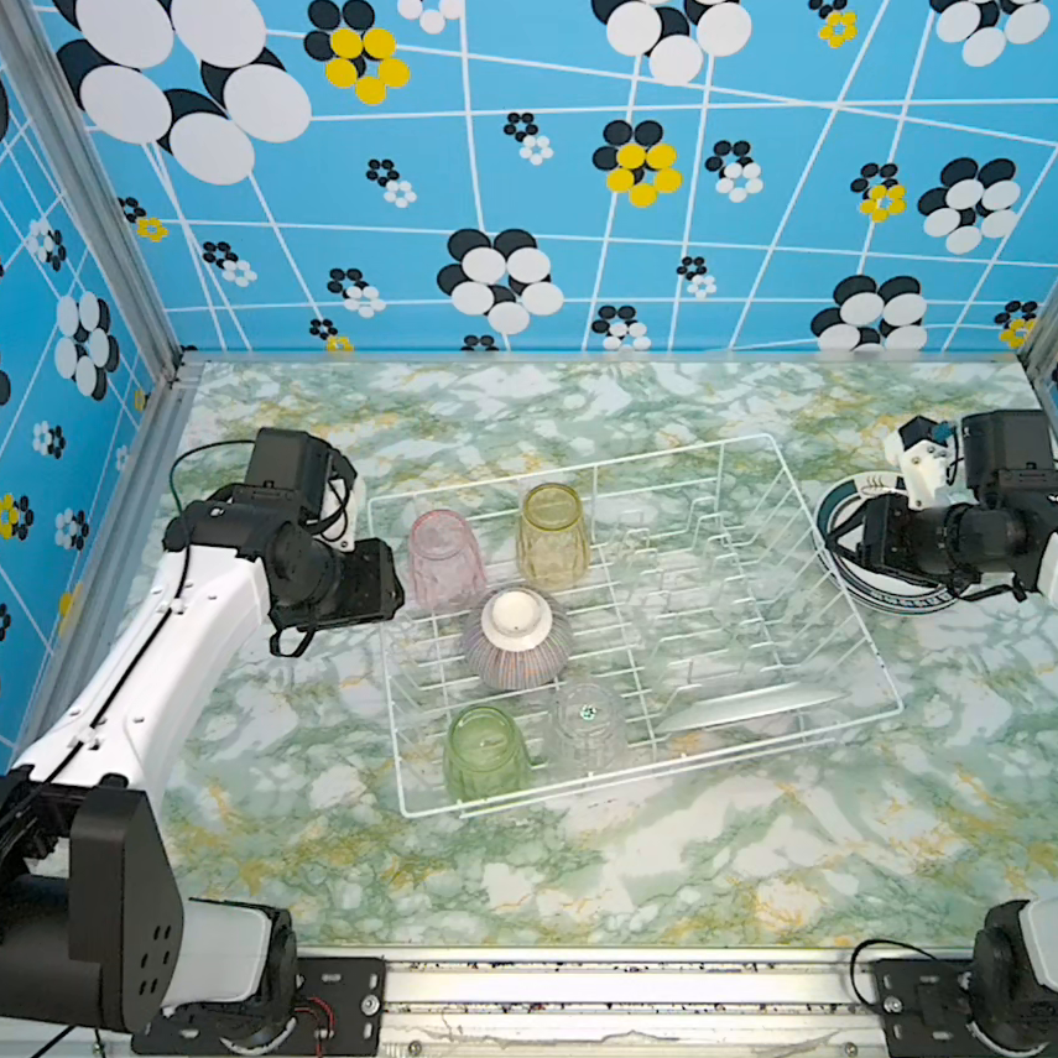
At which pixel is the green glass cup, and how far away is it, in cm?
(484, 749), 78.7 cm
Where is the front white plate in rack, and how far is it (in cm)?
(746, 707), 76.2 cm
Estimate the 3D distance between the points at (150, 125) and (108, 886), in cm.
83.8
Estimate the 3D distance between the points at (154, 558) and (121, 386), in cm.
26.8
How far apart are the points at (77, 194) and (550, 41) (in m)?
0.559
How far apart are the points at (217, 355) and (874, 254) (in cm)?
87.9
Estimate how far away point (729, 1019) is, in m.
0.763
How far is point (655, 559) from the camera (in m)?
1.029
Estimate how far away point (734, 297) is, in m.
1.202
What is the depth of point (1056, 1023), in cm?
68.3
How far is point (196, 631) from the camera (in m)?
0.523
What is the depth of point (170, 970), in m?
0.469
